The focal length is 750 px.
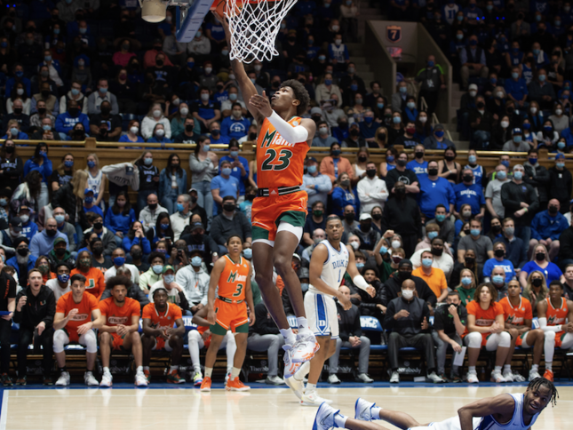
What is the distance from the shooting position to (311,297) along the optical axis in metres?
8.97

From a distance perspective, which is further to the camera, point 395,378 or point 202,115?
point 202,115

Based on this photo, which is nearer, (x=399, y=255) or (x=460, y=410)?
(x=460, y=410)

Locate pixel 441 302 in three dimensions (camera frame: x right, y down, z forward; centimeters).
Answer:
(244, 137, 1171)

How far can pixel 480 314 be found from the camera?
11563 mm

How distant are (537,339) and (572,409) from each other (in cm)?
287

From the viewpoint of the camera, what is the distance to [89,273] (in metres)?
11.2

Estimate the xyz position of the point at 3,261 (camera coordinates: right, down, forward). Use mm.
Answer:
(-4252, 702, 11245)

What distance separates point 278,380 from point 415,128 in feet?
23.6

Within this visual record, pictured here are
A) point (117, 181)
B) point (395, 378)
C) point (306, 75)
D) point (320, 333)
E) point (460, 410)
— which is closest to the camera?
point (460, 410)

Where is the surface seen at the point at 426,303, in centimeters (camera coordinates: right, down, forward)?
(216, 136, 1146)

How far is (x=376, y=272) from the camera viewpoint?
12.0 meters

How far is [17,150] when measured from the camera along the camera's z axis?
13512mm

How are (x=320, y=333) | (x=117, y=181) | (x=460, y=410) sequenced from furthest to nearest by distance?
(x=117, y=181), (x=320, y=333), (x=460, y=410)

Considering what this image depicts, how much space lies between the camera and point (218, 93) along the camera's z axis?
15.8 meters

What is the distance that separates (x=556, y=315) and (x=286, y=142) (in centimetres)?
762

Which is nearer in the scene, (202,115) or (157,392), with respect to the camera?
(157,392)

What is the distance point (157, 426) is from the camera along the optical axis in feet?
23.5

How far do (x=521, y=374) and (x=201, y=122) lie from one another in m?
7.82

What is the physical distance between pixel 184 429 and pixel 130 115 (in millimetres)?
9375

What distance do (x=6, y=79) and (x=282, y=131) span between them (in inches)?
431

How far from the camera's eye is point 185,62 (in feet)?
53.3

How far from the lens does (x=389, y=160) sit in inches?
573
